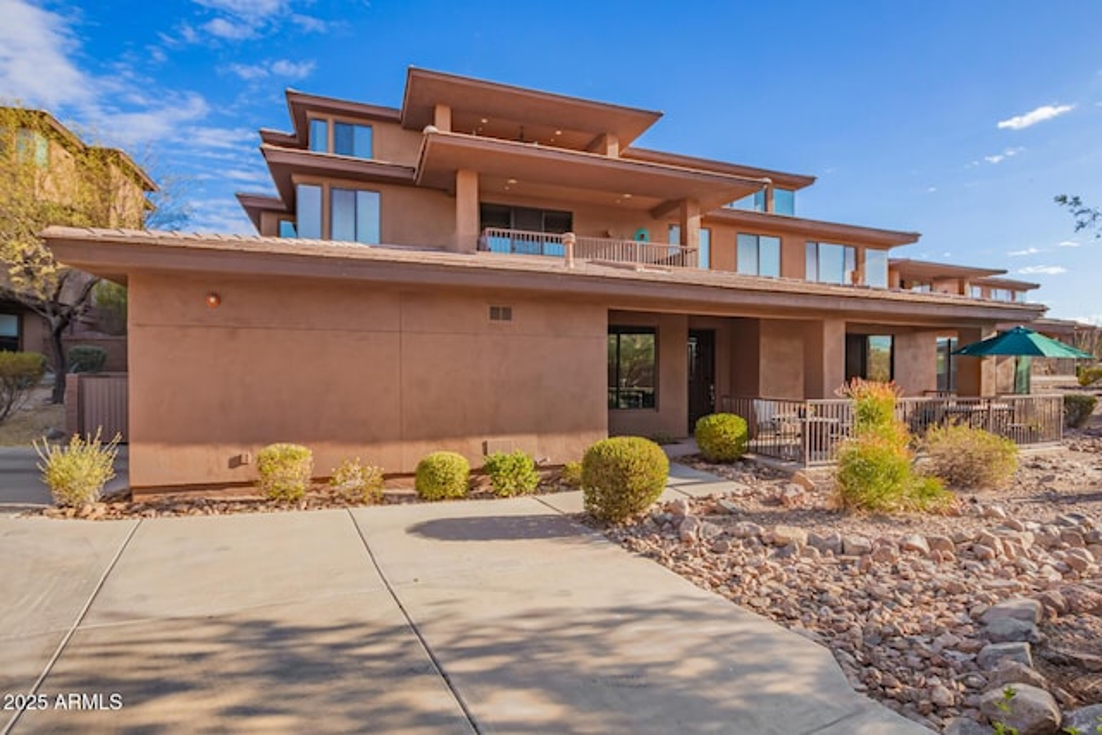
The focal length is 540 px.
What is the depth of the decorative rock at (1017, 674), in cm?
328.3
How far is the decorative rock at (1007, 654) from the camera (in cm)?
356.1
